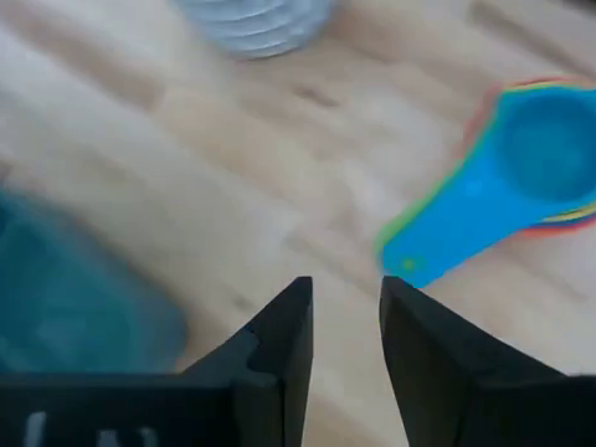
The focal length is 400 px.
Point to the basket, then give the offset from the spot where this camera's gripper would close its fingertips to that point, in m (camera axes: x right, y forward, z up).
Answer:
(20, 286), offset (-0.236, 0.216, -0.031)

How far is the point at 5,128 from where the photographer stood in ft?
1.167

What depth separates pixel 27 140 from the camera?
349 millimetres

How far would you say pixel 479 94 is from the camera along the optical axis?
0.274 metres

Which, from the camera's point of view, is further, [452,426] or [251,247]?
[251,247]

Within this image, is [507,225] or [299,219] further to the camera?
[299,219]

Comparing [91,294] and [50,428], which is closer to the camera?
[50,428]

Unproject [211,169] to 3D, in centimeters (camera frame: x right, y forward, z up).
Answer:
(-6.6, 30.8, 4.1)

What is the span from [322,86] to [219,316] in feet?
0.606

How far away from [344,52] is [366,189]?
10.5 centimetres

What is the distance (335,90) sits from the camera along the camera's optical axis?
0.972 feet

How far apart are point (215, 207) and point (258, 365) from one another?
0.251 metres

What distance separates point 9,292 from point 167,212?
146 mm

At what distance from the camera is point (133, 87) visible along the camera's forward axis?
0.334 meters

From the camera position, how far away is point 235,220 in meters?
0.299

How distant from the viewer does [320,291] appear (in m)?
0.279

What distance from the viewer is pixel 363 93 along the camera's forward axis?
0.957 ft

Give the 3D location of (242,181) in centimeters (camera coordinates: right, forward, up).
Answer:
(-4.1, 30.2, 3.1)
